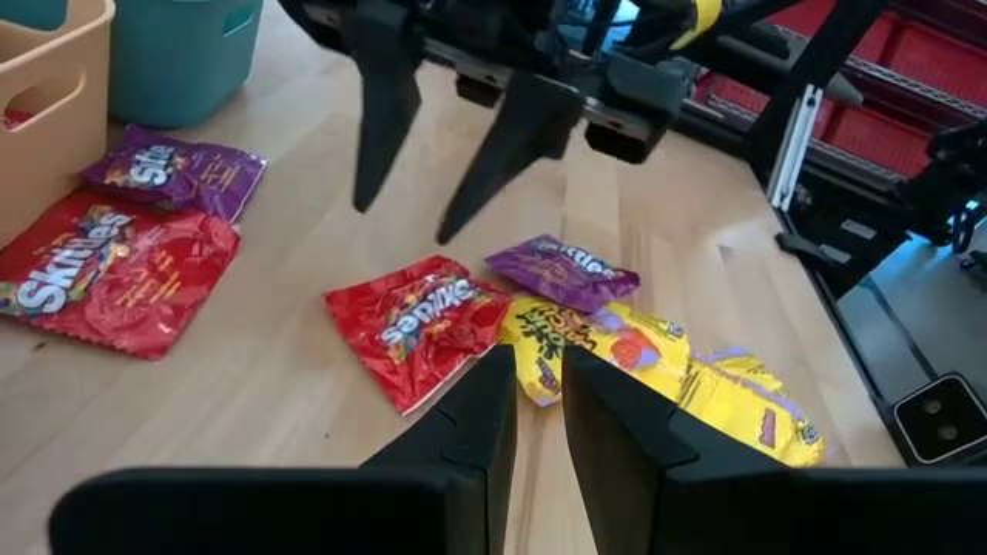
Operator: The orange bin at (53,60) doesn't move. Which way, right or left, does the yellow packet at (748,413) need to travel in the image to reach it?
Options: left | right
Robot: left
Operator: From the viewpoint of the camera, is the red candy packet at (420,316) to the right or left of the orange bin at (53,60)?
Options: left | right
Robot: right
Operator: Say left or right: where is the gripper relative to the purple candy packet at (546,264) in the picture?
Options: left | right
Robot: left
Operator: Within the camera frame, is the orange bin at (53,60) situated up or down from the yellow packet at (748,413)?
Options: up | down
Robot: up
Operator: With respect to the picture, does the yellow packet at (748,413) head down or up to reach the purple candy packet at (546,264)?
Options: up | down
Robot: up
